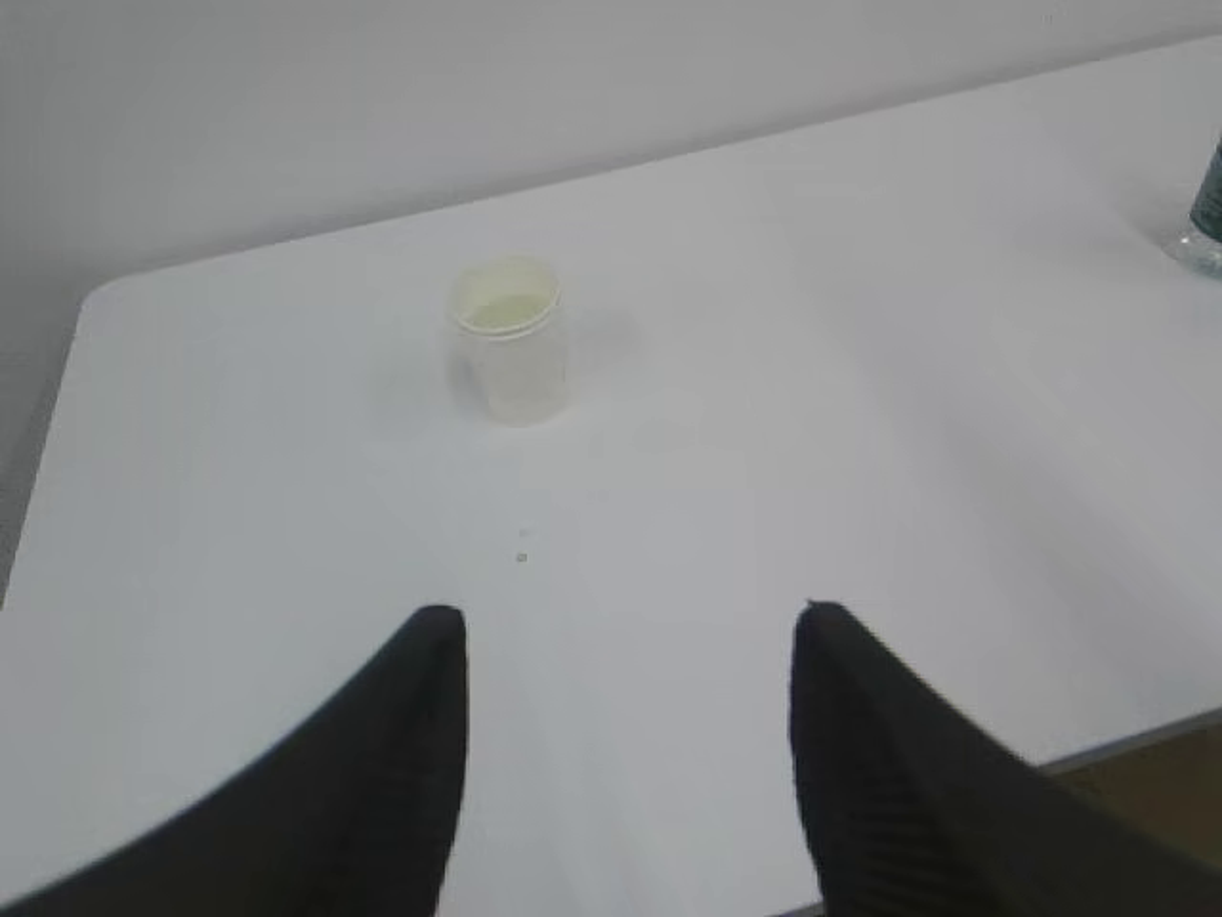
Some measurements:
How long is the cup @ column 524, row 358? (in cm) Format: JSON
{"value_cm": 10.1}
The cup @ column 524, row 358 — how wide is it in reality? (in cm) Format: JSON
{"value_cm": 5.9}
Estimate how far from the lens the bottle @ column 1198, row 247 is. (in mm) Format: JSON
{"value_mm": 620}
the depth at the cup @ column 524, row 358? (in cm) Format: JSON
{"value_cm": 54.0}
